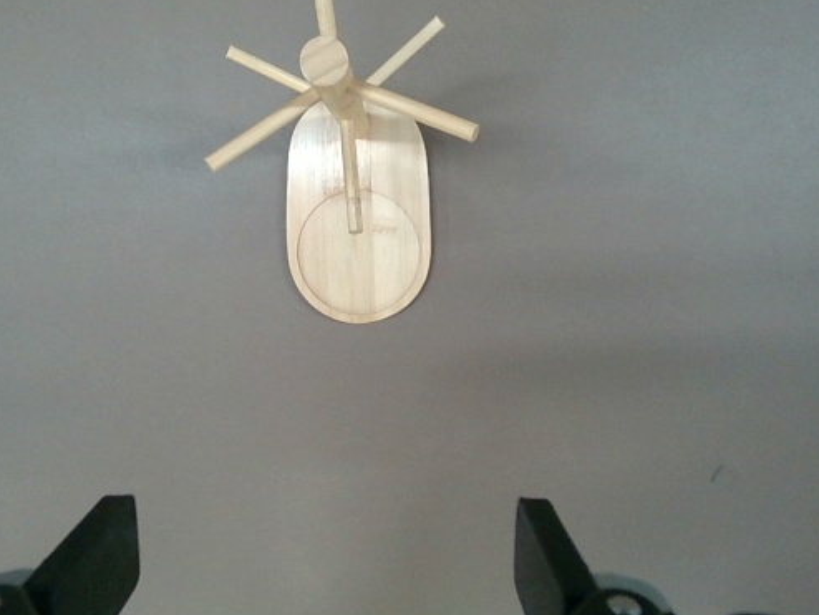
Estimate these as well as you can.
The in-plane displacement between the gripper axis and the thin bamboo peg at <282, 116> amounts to 2 inches to the left and 6 inches up.
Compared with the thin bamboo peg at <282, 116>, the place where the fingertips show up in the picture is lower.
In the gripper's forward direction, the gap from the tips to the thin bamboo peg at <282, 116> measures 9 inches.
